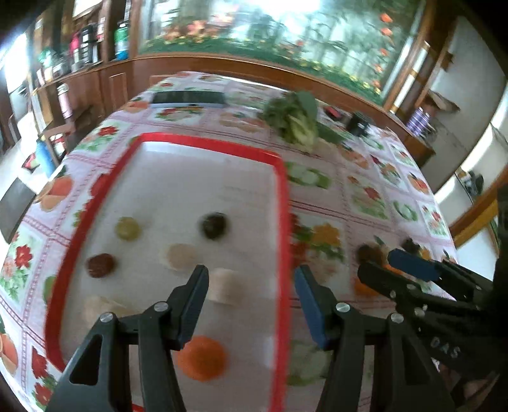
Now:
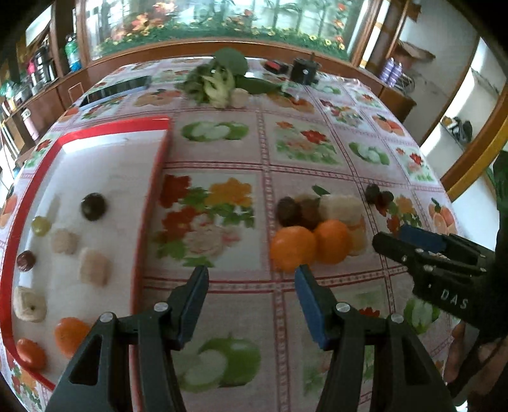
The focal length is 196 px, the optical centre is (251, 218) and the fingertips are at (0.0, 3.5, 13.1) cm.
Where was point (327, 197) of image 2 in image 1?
[384, 247]
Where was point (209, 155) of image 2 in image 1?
[307, 198]
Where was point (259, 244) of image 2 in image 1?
[348, 277]
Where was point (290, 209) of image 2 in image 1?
[367, 253]
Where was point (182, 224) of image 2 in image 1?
[297, 255]
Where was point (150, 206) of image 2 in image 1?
[282, 238]
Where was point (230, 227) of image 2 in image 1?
[330, 262]
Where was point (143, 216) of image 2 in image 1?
[281, 248]
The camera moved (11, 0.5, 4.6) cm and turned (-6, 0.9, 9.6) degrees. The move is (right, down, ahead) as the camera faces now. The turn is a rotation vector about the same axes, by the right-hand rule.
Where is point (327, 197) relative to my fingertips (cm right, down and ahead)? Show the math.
Same point in image 1: (384, 247)
Lens distortion: too large to triangulate
Estimated depth: about 16.8 cm
Right of the camera: about 6.9 cm
Down from the camera: about -1.9 cm
Offset = (right, down, depth) - fingertips = (6.9, -1.9, 16.8) - (0.0, 3.5, 13.1) = (6.9, -5.4, 3.7) cm
Between the fingers? no
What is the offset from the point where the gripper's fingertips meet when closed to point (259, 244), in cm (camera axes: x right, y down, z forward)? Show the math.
Same point in image 1: (348, 277)
Lens distortion: too large to triangulate
Estimated depth: about 16.1 cm
Right of the camera = (x - centre x) * depth / focal length = (259 - 251) * 16.1 / 196 = 0.7 cm
Down from the camera = (y - centre y) * depth / focal length = (244 - 218) * 16.1 / 196 = 2.1 cm
Offset = (right, down, depth) - fingertips = (0.7, 2.1, 16.1) - (0.0, 3.5, 13.1) = (0.7, -1.4, 3.0) cm
Between the fingers? no
